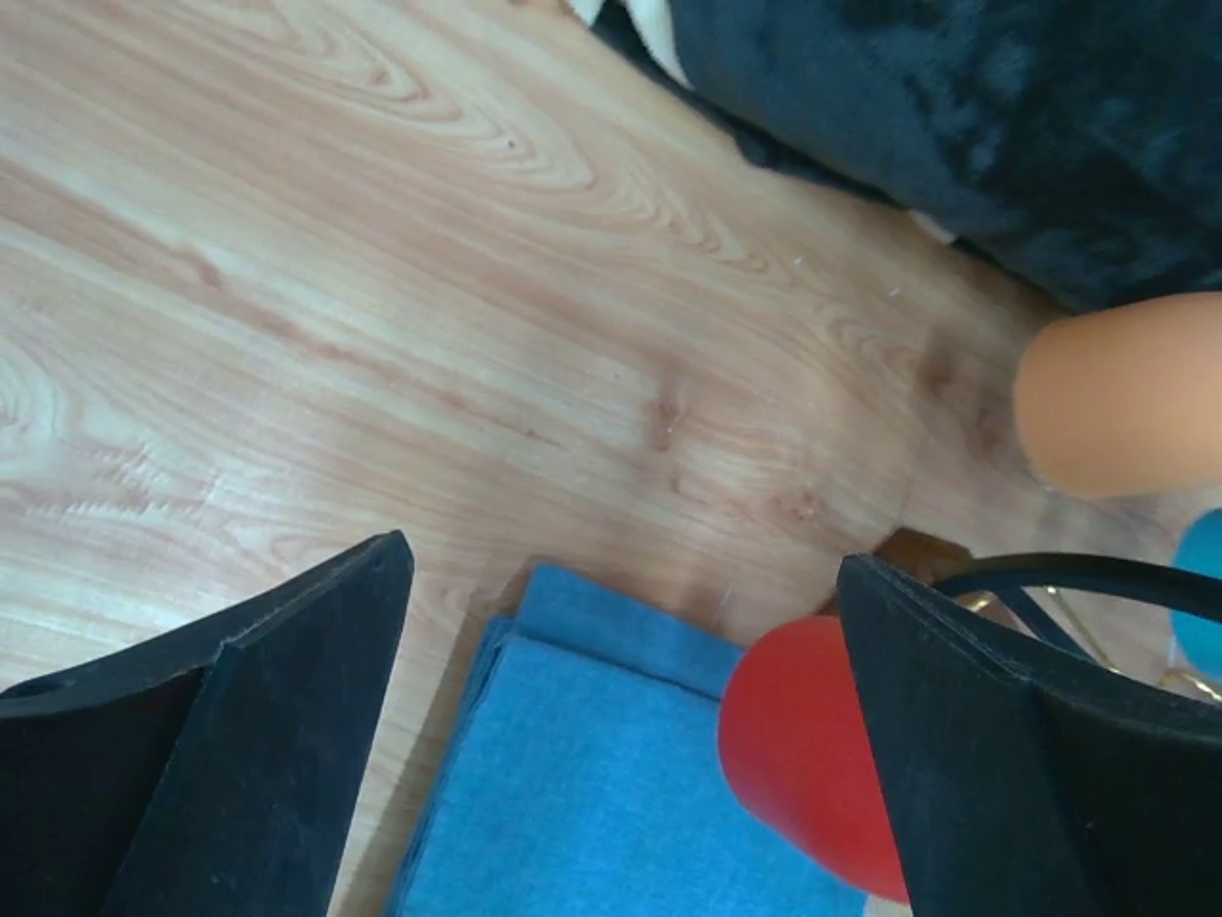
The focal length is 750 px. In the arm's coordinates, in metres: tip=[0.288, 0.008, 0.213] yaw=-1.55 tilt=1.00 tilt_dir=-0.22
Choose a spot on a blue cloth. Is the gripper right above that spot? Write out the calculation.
Blue cloth: at (583, 801)
Spot straight below the gripper: (466, 535)
Gap right in the image ≈ 0.055 m
Gap up in the image ≈ -0.118 m
Image right, in the arm's axes = (cos(yaw), sin(yaw)) = (cos(-1.55), sin(-1.55)) = (0.021, -1.000)
Image up, in the arm's axes = (-sin(yaw), cos(yaw)) = (1.000, 0.021)
Move = gap right · image right + gap up · image up = 0.055 · (0.021, -1.000) + (-0.118) · (1.000, 0.021) = (-0.117, -0.057) m
Goal = tip + move = (0.288, 0.008) + (-0.117, -0.057) = (0.171, -0.049) m
Distance to move = √((-0.117)² + (-0.057)²) = 0.130 m
Lined up (within 0.02 m)? 0.130 ≥ 0.02, so no
